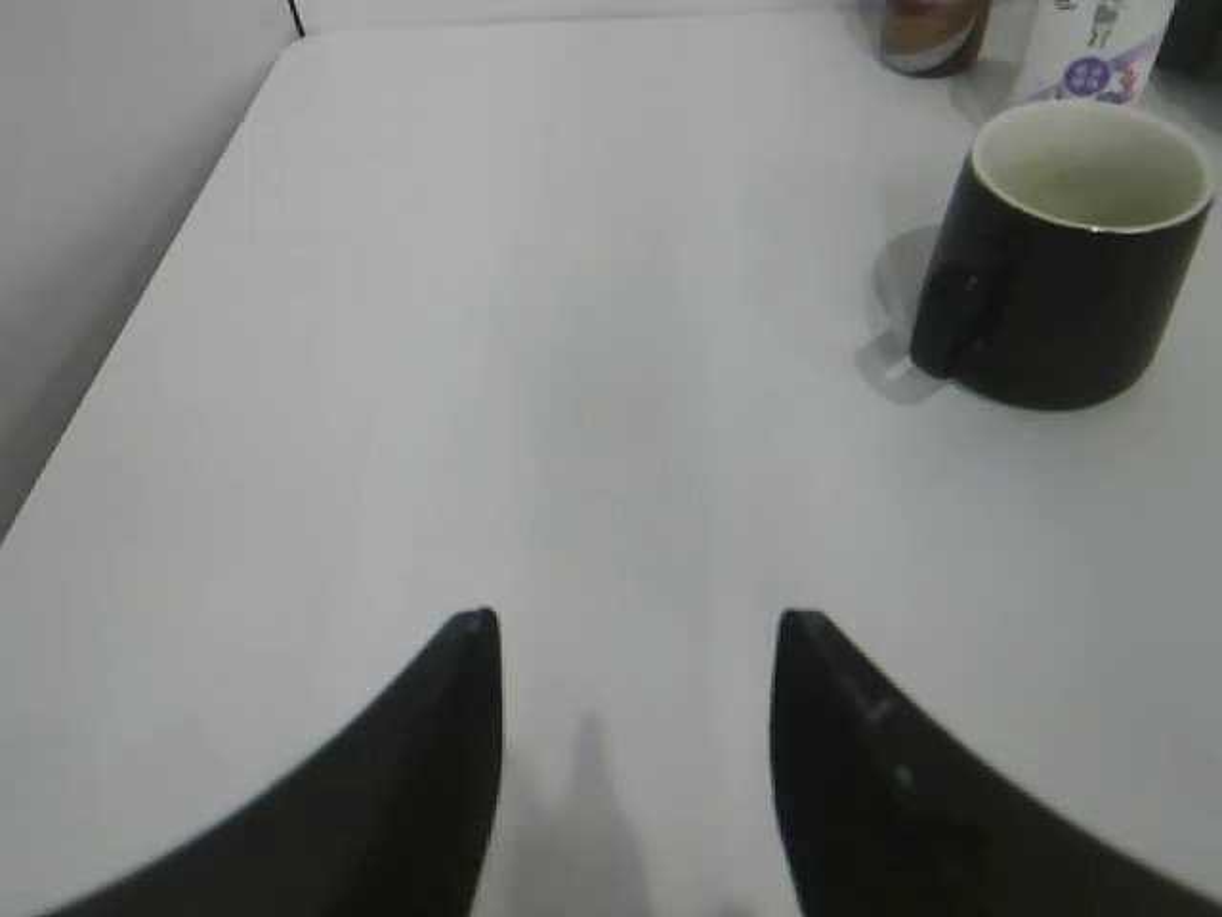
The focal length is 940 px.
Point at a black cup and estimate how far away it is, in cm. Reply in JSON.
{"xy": [1079, 205], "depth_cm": 37.1}
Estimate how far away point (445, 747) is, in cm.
9.0
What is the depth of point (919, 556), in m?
0.327
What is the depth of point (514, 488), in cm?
35.9
